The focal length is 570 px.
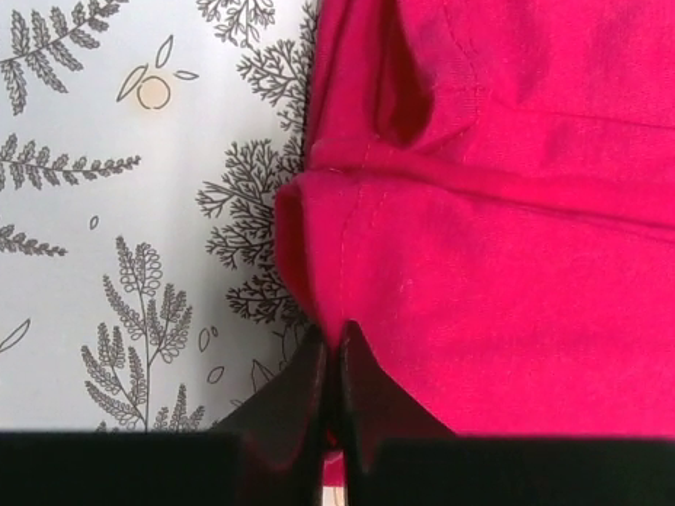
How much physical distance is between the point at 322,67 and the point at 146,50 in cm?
4.0

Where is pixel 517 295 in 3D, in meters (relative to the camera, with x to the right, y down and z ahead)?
(0.049, 0.012, 0.155)

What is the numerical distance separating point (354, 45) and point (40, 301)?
0.318ft

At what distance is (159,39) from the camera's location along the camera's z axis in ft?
0.427

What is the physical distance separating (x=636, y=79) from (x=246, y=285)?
4.55 inches

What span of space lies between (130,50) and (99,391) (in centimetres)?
8.4

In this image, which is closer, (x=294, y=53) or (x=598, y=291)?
(x=294, y=53)

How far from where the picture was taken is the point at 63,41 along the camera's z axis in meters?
0.126

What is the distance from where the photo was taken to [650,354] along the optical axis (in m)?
0.168

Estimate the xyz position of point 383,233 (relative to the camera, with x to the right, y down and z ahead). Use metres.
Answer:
(0.012, -0.005, 0.144)

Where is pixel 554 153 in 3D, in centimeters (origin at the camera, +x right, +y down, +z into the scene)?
(5.6, -2.6, 14.7)

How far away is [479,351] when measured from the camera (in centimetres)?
15.7

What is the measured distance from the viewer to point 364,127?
14.0 centimetres

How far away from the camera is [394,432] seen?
0.258 feet

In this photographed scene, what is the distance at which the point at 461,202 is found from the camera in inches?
5.77

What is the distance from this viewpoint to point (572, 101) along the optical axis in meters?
0.147

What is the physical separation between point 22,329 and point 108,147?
49 mm

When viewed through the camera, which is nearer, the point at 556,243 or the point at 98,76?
the point at 98,76

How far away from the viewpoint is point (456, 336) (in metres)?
0.154

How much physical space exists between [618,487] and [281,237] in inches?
4.57
